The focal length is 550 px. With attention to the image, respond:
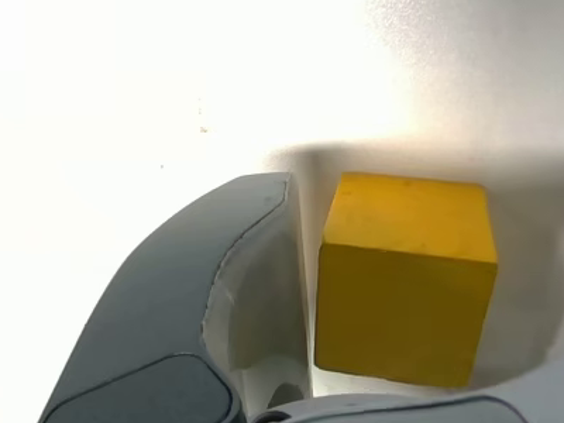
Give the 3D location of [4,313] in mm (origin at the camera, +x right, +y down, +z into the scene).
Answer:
(-113, 42, 224)

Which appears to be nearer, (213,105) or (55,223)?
(213,105)

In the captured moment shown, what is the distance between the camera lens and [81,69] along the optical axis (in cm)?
16.4

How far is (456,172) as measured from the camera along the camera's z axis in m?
0.15

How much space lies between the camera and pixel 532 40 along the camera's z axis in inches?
5.24

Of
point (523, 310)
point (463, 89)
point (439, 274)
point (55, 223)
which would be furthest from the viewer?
point (55, 223)

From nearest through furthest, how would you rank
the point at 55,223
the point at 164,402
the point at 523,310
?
1. the point at 164,402
2. the point at 523,310
3. the point at 55,223

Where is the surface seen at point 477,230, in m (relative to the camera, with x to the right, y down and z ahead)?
(0.046, 0.004, 0.127)

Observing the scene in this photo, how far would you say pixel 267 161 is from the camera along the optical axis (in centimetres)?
16.5

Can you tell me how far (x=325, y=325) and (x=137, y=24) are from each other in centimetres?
9.6

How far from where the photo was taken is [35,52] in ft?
0.54

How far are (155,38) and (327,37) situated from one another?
0.158 feet

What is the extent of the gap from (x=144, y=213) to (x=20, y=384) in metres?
0.12

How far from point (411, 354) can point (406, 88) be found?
68 mm

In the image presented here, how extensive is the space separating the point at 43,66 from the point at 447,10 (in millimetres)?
117

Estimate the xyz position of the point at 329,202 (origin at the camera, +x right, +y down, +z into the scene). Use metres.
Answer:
(0.014, -0.003, 0.166)

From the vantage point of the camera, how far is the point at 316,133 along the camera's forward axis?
0.16 metres

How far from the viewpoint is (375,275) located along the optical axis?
0.12 metres

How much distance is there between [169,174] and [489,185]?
0.315 ft

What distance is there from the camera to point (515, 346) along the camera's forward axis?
176 mm

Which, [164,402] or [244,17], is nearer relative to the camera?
[164,402]

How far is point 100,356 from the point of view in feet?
0.25

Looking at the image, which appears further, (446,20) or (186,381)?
(446,20)
